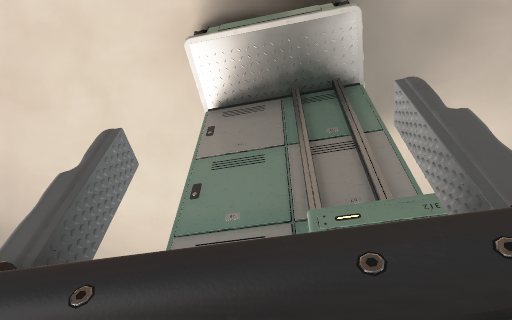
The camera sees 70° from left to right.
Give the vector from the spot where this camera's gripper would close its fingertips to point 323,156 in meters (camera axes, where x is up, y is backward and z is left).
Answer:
(-0.006, -0.776, -0.172)

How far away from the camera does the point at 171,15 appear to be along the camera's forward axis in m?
1.296

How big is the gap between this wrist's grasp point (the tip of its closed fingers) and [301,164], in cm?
77.6

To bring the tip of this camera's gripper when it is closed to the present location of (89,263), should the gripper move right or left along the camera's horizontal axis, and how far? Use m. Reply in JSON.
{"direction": "left", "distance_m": 0.033}

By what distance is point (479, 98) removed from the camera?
1.453 metres

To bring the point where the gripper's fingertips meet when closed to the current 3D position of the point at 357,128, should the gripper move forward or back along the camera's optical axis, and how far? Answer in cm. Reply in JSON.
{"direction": "forward", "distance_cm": 79.5}

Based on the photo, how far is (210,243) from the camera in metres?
0.756

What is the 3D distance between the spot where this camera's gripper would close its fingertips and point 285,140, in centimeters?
88.7

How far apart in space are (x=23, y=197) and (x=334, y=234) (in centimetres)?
209.7

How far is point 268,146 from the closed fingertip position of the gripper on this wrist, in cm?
86.8

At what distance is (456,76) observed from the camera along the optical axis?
4.605 feet

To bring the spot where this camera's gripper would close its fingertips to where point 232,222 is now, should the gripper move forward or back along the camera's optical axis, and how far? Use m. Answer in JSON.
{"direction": "forward", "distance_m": 0.643}

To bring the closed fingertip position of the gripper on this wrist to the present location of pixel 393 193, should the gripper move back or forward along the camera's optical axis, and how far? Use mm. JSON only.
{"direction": "forward", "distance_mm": 617}

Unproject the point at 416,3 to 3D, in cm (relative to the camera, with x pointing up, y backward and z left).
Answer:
(54.1, -125.8, -55.5)

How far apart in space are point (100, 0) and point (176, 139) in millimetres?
599

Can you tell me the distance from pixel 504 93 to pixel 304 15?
904mm

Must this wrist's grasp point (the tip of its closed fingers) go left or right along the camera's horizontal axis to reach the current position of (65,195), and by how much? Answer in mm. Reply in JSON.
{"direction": "left", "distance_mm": 61}

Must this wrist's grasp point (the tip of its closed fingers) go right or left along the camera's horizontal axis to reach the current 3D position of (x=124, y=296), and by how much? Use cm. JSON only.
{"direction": "left", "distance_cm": 2.3}

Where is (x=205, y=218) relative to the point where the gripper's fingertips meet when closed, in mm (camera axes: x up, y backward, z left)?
(-147, -671, 114)

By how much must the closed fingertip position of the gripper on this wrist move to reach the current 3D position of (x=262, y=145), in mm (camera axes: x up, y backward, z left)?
(27, -877, -18)
